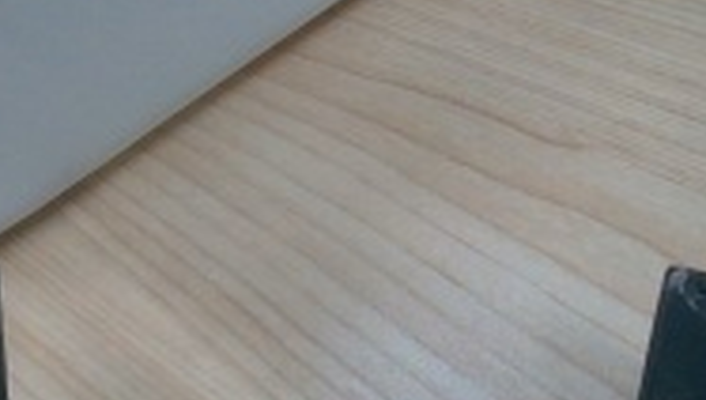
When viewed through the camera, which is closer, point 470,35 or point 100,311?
point 100,311

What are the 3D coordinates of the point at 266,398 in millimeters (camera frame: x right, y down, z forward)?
(-15, 34, 136)

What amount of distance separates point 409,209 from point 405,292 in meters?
0.021

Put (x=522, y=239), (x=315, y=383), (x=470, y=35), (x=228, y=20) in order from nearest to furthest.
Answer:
(x=315, y=383)
(x=522, y=239)
(x=228, y=20)
(x=470, y=35)

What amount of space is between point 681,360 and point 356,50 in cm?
12.8

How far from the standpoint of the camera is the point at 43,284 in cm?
15.7

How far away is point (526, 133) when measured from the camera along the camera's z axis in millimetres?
179

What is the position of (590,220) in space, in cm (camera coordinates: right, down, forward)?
(4.3, 0.4, 16.0)

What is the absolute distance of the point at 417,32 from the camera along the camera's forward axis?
20.7 cm

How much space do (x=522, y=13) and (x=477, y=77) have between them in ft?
0.088

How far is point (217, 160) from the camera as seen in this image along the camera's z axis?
0.179m

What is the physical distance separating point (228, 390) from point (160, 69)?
0.073 m

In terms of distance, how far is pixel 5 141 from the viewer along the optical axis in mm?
150

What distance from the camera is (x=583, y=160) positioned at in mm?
172

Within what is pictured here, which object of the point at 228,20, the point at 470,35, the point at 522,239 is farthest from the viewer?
the point at 470,35

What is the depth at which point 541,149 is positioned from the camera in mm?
175

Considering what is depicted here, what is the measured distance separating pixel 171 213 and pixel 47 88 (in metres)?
0.036

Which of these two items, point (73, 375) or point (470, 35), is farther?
point (470, 35)

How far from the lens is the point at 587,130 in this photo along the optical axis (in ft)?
0.584

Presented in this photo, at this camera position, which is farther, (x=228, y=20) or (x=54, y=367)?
(x=228, y=20)

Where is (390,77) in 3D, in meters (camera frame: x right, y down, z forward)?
(0.008, -0.028, 0.195)

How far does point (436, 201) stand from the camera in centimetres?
16.6

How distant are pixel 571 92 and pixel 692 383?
10.6cm
